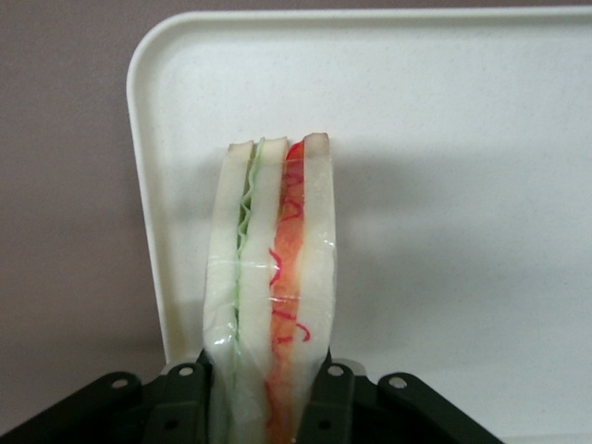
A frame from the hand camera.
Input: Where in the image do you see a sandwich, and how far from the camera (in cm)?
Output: (272, 296), 12.3 cm
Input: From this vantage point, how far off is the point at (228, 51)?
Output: Roughly 16.3 cm from the viewpoint.
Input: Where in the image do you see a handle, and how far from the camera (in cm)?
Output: I can't spot any handle.
